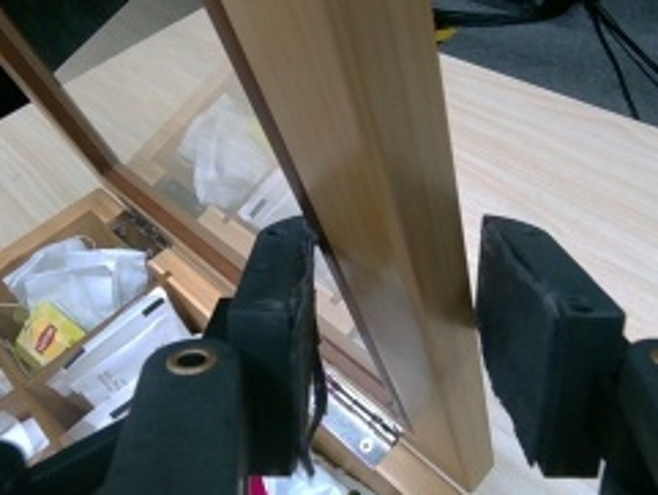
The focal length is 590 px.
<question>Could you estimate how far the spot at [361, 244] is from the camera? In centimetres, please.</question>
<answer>9.0 centimetres</answer>
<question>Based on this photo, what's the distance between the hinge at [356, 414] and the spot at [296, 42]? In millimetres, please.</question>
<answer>158 millimetres</answer>
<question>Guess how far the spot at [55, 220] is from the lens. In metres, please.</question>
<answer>0.291 metres</answer>
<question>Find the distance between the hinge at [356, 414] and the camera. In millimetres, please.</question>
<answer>203 millimetres</answer>
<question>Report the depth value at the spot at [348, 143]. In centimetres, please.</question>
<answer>7.3 centimetres</answer>
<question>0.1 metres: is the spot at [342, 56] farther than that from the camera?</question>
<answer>No</answer>
